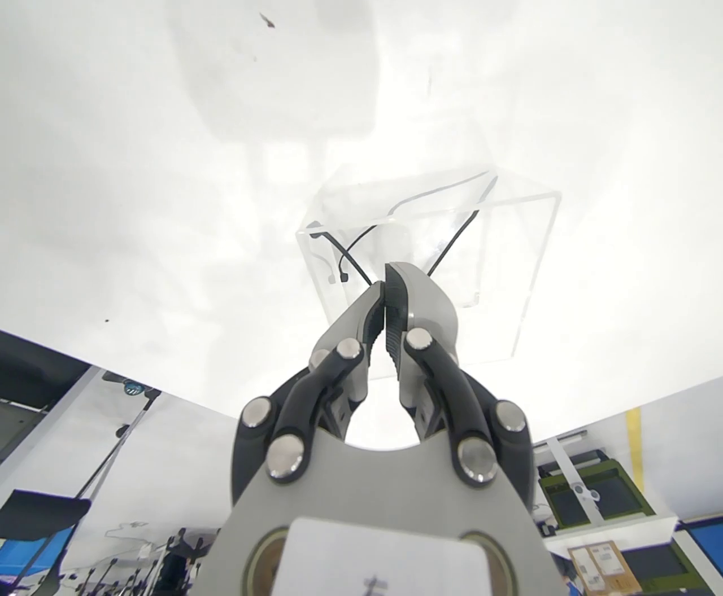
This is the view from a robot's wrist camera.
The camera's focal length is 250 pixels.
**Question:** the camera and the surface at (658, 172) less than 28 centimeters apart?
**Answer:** yes

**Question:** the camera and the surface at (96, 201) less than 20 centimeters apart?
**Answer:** yes

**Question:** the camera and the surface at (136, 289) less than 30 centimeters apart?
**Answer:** yes

